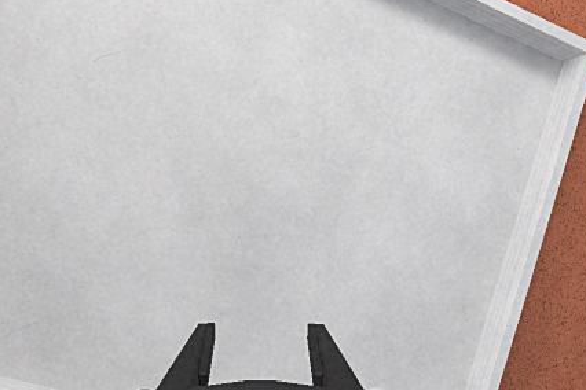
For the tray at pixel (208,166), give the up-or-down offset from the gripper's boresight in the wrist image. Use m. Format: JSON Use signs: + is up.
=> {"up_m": 0.008}
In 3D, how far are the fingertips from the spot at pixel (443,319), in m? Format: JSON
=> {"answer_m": 0.165}
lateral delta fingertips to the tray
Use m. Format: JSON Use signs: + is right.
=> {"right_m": -0.025}
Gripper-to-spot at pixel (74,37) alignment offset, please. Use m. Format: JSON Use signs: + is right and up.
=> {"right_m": -0.080, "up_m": 0.063}
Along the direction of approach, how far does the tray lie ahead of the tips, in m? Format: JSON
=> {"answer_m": 0.120}
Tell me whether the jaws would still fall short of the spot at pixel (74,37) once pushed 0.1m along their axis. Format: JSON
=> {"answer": true}
